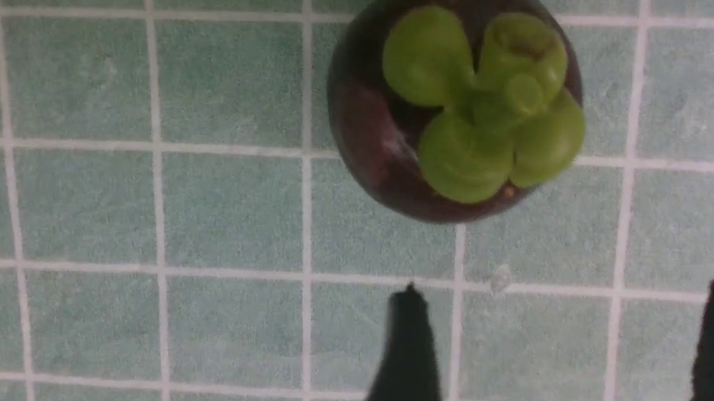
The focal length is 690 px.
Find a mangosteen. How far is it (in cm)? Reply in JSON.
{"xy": [455, 81], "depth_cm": 14.7}
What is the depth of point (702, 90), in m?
0.198
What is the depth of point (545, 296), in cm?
21.4
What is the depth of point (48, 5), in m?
0.212
